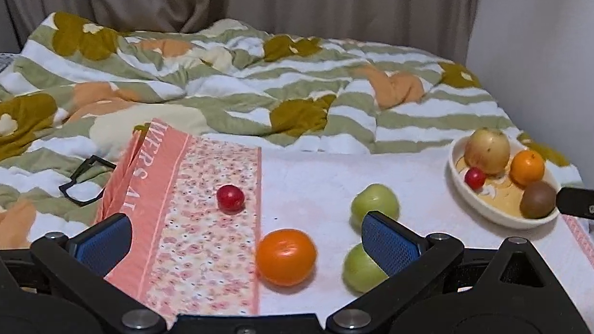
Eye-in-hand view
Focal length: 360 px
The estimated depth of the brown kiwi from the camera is thirty-five centimetres.
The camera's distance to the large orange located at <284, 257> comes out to thirty-one centimetres.
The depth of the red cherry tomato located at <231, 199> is forty centimetres.
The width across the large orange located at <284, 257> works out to six centimetres.
